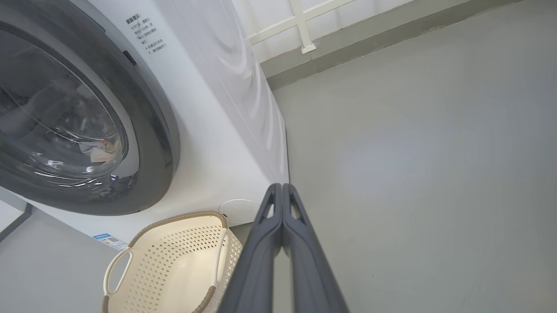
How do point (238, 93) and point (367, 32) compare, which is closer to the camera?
Point (238, 93)
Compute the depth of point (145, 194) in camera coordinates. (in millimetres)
406 millimeters
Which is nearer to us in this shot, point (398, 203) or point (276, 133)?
Point (398, 203)
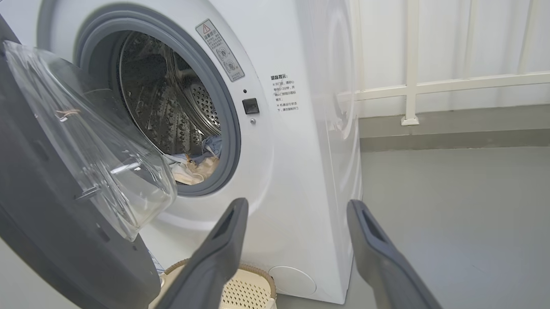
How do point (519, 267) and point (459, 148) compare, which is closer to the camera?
Point (519, 267)
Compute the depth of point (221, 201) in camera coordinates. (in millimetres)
485 millimeters
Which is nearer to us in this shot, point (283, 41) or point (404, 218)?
Point (283, 41)
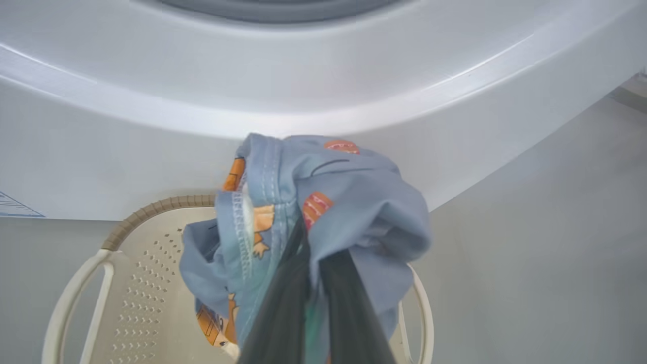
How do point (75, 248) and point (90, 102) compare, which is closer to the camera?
Point (90, 102)
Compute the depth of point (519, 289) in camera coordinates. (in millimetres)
445 millimeters
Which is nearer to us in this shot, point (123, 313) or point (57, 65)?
Point (57, 65)
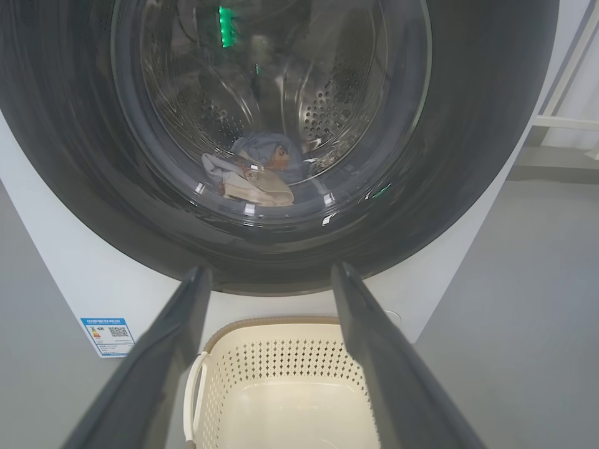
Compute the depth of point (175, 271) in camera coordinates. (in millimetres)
353 millimeters
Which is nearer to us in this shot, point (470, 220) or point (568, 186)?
Point (470, 220)
